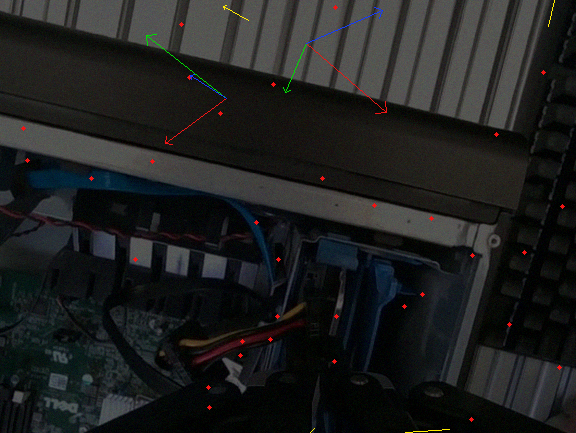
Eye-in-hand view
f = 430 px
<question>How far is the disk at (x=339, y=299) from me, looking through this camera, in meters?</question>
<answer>Approx. 0.18 m.</answer>
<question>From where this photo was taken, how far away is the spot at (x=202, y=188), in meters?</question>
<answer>Approx. 0.16 m.</answer>
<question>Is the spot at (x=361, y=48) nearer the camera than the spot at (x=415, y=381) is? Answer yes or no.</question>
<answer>No.</answer>
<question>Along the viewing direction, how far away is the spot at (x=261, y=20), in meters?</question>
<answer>Approx. 0.33 m.</answer>
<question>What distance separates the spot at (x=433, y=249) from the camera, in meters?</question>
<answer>Approx. 0.18 m.</answer>
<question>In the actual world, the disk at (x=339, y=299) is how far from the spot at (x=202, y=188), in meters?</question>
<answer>Approx. 0.07 m.</answer>
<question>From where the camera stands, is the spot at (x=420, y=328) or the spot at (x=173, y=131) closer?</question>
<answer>The spot at (x=173, y=131).</answer>
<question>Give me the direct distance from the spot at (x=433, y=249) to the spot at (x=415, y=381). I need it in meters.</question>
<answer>Approx. 0.07 m.</answer>
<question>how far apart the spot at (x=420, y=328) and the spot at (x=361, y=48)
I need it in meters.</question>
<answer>Approx. 0.22 m.</answer>
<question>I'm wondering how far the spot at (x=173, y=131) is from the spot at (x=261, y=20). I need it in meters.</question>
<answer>Approx. 0.21 m.</answer>
